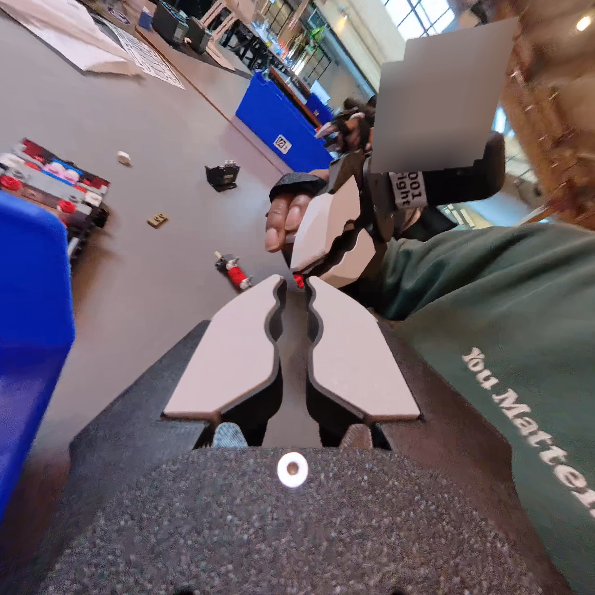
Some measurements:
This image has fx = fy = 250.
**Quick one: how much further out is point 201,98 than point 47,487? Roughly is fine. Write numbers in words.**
seventeen inches

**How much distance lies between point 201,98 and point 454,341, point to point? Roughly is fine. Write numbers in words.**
twenty-six inches

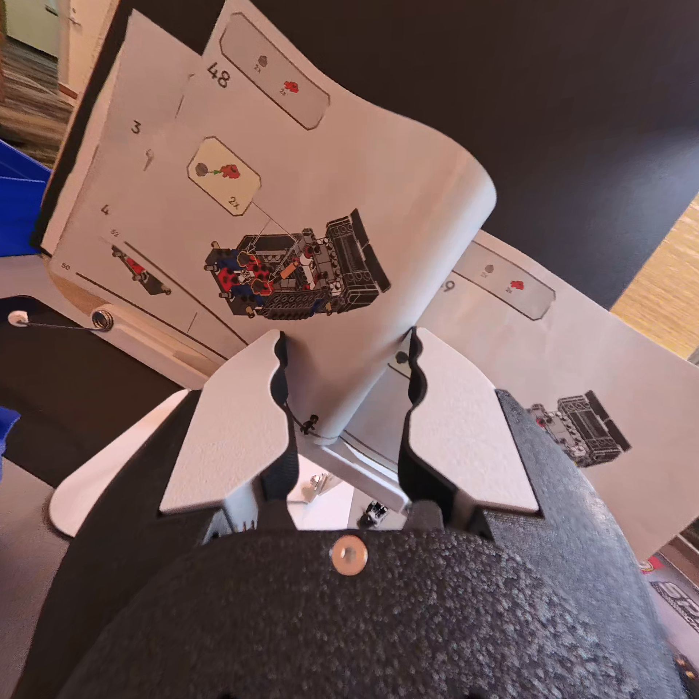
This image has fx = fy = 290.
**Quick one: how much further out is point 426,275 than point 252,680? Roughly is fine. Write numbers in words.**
four inches

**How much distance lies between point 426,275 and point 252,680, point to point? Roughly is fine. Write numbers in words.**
five inches

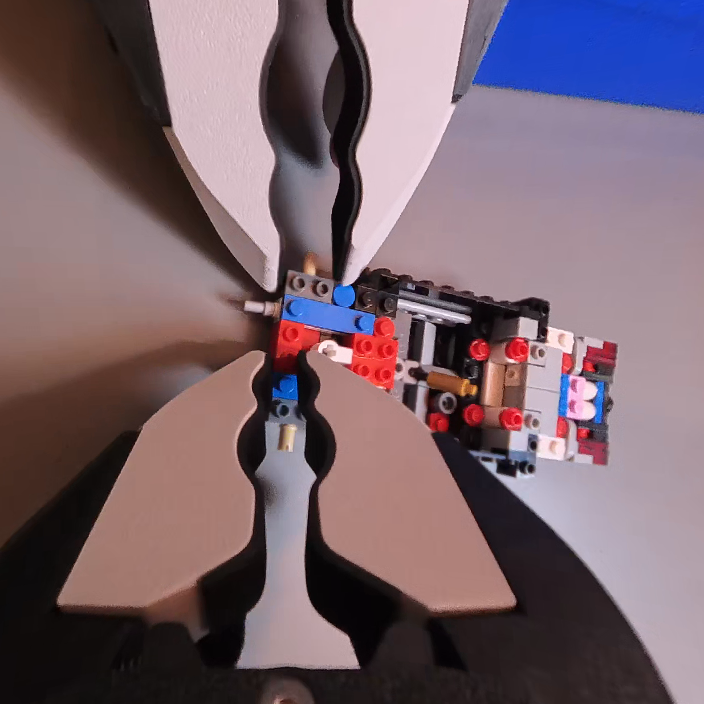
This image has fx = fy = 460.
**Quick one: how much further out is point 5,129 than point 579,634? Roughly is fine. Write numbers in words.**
two inches

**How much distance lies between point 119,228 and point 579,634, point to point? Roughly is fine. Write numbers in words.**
six inches

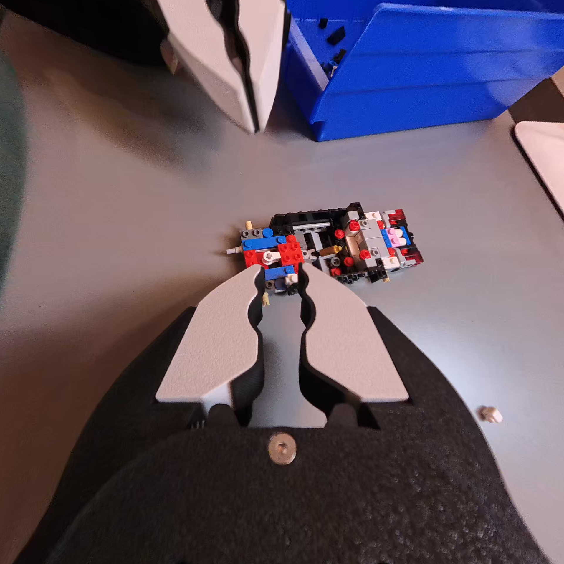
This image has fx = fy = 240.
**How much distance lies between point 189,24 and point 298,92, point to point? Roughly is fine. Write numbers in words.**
five inches

